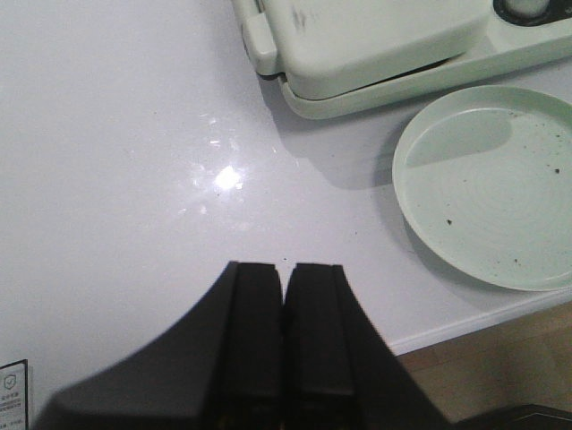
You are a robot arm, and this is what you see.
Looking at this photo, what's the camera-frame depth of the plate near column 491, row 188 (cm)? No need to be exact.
37 centimeters
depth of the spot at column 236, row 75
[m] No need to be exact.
0.45 meters
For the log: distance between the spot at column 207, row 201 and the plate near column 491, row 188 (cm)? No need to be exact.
24 centimeters
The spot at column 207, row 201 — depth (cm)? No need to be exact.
40 centimeters
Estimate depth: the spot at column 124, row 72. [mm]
471 millimeters
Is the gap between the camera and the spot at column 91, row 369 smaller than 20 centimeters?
no
